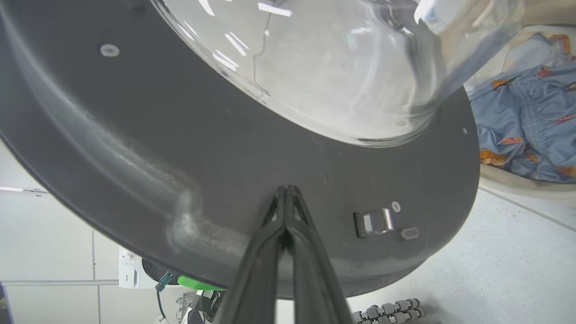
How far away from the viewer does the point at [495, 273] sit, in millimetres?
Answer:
395 millimetres.
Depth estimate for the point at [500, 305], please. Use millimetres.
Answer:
373 millimetres.
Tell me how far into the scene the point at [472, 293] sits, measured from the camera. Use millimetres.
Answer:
413 millimetres.
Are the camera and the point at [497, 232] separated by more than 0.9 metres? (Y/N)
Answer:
N.
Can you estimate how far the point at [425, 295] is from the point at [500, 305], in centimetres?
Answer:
13.6 centimetres.
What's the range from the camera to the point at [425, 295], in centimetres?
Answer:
47.7 centimetres.
